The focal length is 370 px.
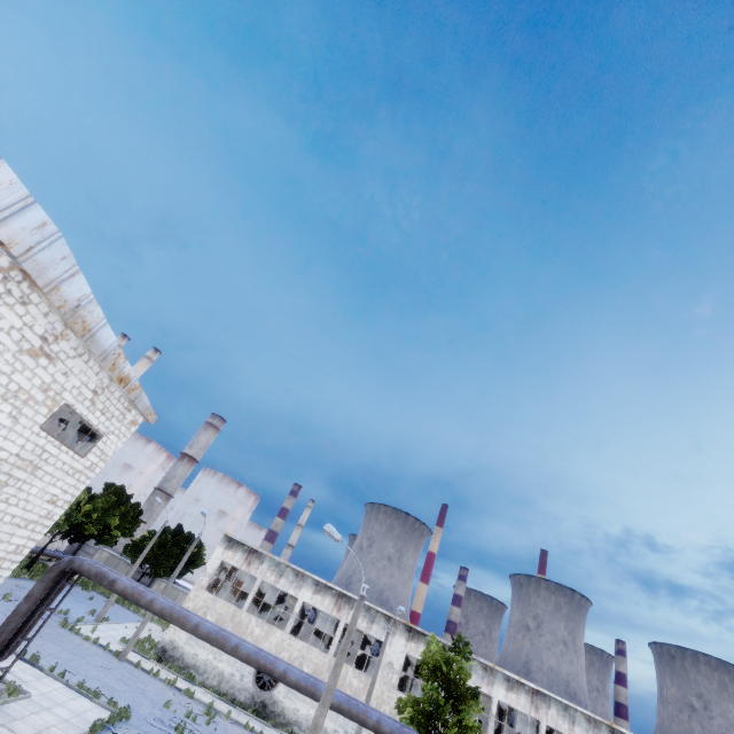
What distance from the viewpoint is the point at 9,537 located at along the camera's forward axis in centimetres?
1241

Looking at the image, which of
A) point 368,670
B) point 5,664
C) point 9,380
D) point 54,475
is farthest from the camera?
point 368,670

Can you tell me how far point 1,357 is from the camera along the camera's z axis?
990 centimetres

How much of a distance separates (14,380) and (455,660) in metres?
20.6

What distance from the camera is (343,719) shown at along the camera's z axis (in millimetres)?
28469

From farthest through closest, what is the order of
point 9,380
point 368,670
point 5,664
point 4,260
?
point 368,670 → point 5,664 → point 9,380 → point 4,260

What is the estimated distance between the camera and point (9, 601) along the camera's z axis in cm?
2564

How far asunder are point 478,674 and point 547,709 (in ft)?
19.7

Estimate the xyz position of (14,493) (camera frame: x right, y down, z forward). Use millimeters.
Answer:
(-11449, 4114, 11914)

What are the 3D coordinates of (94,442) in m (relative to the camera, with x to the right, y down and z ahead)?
(-10.75, 2.96, 14.48)

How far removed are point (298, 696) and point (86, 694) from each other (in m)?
16.6

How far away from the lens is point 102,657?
2436 cm

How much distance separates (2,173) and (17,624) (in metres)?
16.9

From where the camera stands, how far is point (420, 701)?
1673 cm

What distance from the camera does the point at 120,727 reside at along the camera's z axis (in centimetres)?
1727

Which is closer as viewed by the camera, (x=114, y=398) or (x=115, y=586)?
(x=114, y=398)

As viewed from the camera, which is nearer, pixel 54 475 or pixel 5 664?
pixel 54 475

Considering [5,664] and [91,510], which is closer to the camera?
[5,664]

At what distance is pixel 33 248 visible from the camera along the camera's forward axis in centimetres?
930

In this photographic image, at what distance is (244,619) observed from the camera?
31.1 metres

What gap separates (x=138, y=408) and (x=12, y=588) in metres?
27.2

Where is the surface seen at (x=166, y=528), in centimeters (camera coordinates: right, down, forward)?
(-3156, 2541, 5788)

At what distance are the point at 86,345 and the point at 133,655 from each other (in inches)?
1133
